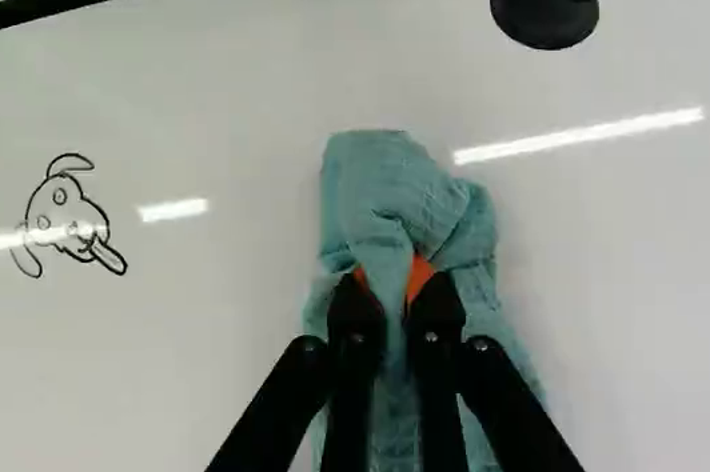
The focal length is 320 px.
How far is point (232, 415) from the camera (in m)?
0.197
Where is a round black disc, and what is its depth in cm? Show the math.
Position in the image: (545, 6)
Edges: (491, 6), (598, 6)
Apparent span = 598 - 491 = 107 px
Real span ≈ 9.1 cm
Depth = focal length × real span / apparent span = 320 × 9.1 / 107 = 27.2 cm
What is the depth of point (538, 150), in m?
0.237
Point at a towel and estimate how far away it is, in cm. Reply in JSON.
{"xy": [399, 211], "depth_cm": 15.4}
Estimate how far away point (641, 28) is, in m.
0.261
